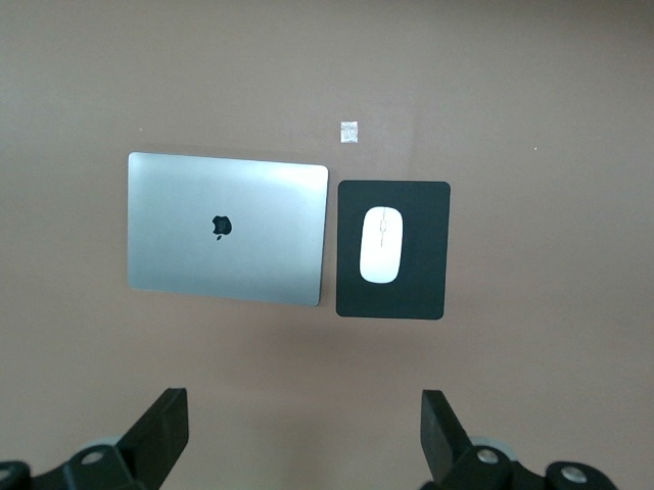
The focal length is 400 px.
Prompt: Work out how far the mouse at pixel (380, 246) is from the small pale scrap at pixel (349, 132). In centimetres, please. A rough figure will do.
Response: 17

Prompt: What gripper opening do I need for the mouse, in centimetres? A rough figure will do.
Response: 6

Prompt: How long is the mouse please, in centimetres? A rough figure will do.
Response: 11

